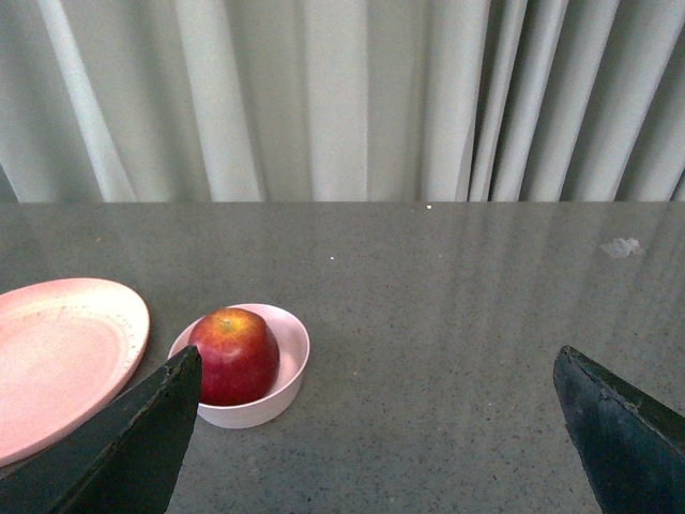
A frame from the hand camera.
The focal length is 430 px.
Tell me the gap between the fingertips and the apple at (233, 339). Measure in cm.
25.7
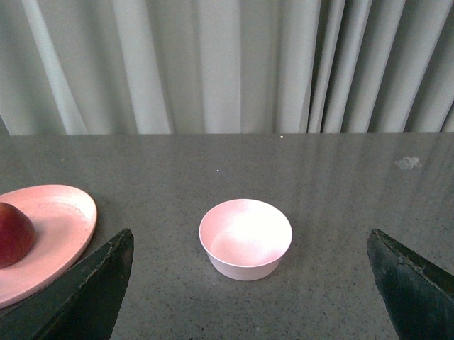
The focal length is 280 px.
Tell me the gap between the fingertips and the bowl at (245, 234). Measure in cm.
32.8
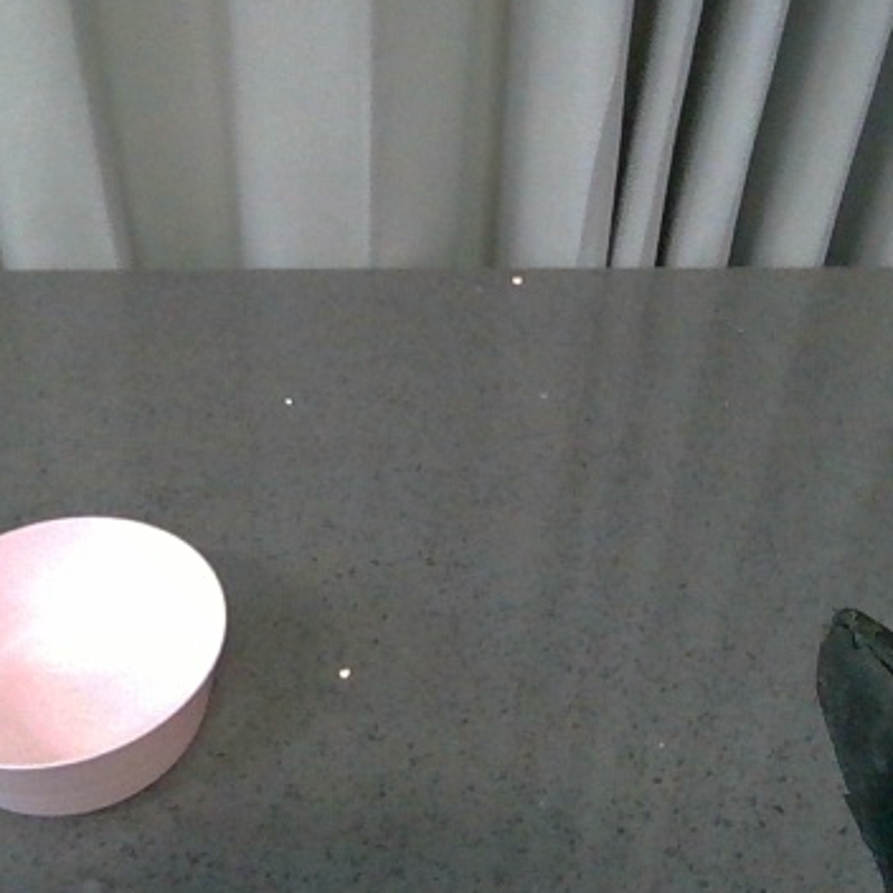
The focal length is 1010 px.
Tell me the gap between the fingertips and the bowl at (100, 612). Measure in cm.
34.2
